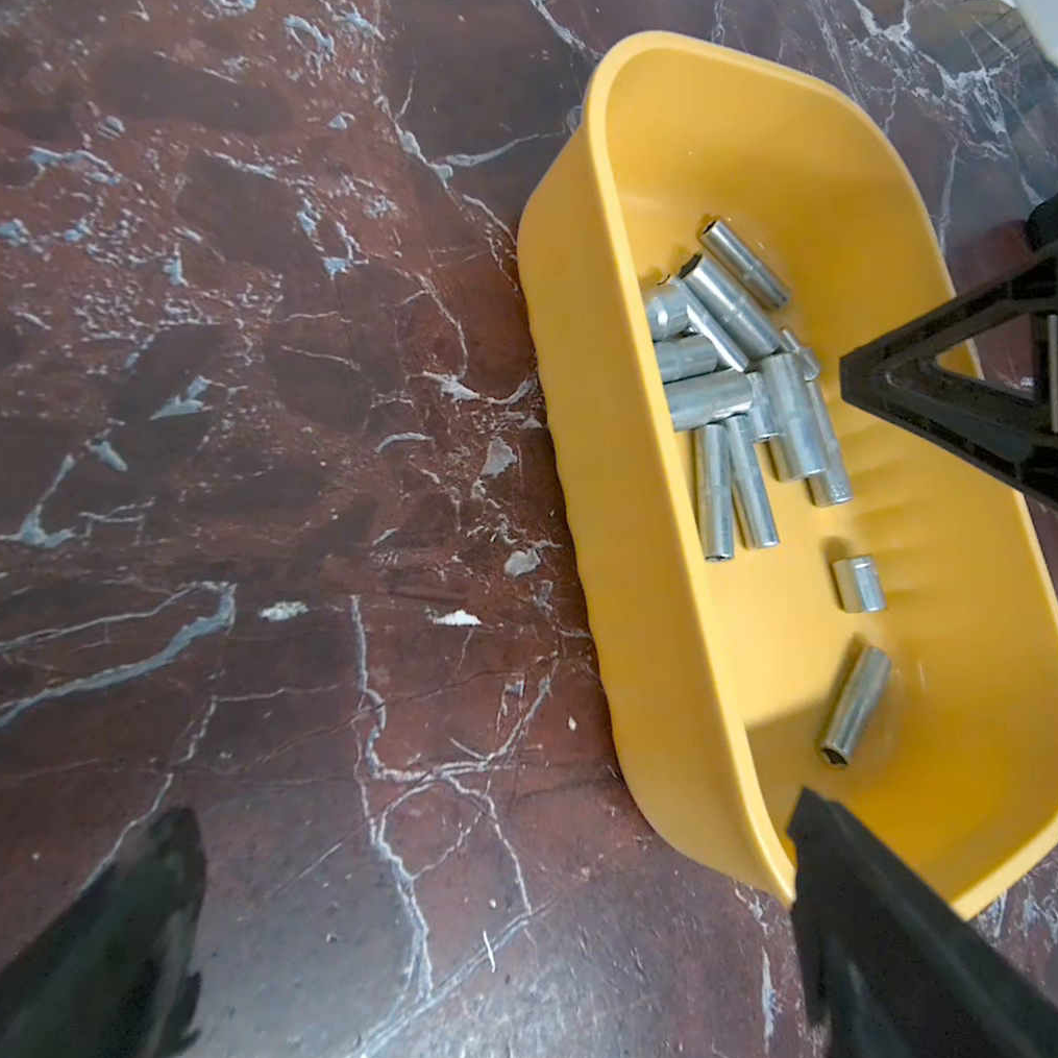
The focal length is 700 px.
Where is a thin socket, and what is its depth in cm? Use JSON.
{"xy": [715, 237], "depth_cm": 29.6}
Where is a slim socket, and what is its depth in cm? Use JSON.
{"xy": [749, 488], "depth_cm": 26.3}
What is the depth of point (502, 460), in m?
0.23
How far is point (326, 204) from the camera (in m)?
0.22
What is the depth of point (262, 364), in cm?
19.6
